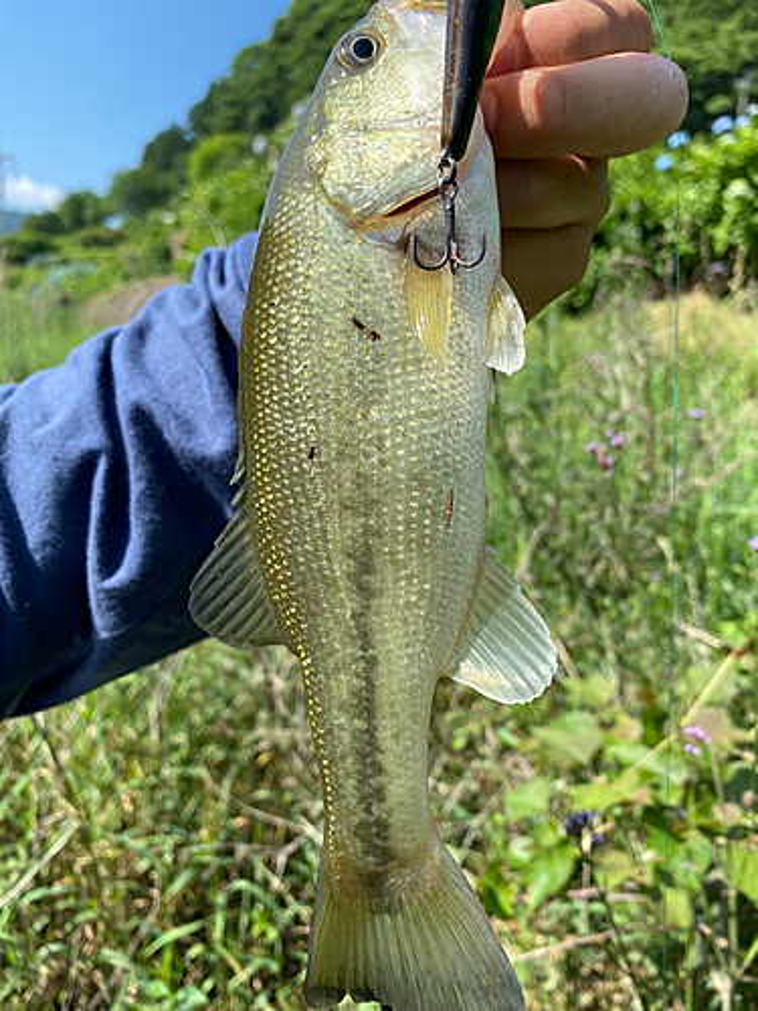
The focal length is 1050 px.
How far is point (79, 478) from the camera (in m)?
0.377
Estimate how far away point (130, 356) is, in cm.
38.9
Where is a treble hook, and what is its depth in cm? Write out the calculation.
Pixel: (449, 221)
Edges: (447, 152), (451, 271)
Span in the image = √((451 - 447)² + (271 - 152)²) = 119 px
Real span ≈ 2.9 cm
Distance = focal length · real span / span in the image = 1050 · 2.9 / 119 = 25.6 cm
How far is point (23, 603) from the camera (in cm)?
36.4
